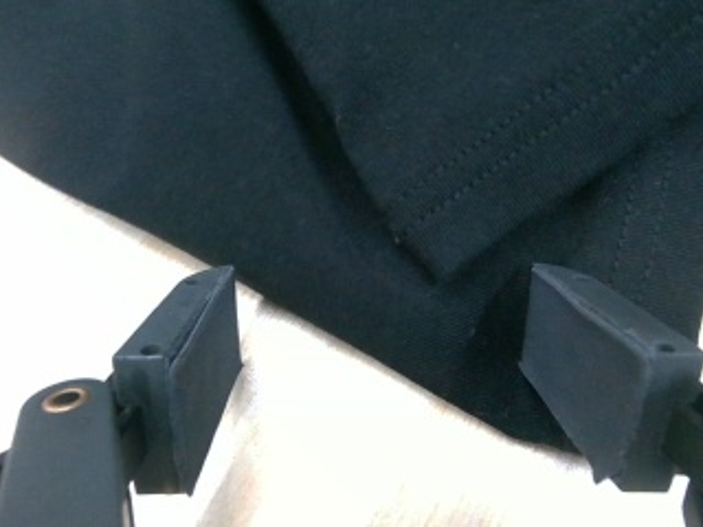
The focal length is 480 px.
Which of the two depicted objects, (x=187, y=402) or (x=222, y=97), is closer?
(x=187, y=402)

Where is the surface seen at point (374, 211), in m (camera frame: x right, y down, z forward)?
(0.006, -0.013, 0.124)

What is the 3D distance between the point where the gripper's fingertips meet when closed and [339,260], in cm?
1.4

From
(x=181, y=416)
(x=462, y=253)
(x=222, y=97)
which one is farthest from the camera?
(x=222, y=97)

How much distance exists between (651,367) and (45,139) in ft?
0.54

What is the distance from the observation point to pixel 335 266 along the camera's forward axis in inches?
4.71

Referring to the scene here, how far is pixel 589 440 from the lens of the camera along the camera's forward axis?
0.08 meters

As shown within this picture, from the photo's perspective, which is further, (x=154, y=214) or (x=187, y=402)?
(x=154, y=214)

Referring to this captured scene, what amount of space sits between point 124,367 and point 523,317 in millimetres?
88

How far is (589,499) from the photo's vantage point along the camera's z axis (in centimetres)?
11.7

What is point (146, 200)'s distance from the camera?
13.1 centimetres

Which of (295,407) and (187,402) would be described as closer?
(187,402)

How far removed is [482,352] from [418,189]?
4.1 cm

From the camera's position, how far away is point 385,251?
12.0 centimetres

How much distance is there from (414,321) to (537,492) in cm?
5.6

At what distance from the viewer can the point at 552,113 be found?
10.6cm

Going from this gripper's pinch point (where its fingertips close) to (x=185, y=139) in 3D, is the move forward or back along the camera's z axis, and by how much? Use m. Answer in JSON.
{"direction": "forward", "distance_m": 0.024}

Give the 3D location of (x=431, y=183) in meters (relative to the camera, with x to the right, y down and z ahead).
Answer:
(0.018, -0.019, 0.111)

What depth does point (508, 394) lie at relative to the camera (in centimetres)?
11.1

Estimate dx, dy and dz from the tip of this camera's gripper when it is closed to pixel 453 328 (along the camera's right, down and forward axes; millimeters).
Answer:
(16, 13, 2)

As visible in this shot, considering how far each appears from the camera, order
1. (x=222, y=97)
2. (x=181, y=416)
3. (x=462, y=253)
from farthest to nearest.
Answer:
(x=222, y=97)
(x=462, y=253)
(x=181, y=416)

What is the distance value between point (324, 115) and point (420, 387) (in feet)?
0.26

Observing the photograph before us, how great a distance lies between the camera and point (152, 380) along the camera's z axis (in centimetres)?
6.8

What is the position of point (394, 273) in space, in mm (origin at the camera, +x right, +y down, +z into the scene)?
(11, 2, 118)

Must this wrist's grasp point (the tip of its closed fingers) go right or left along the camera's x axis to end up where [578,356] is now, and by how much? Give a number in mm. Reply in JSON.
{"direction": "right", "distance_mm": 32}

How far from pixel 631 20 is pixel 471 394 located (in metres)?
0.10

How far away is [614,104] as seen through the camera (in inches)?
4.22
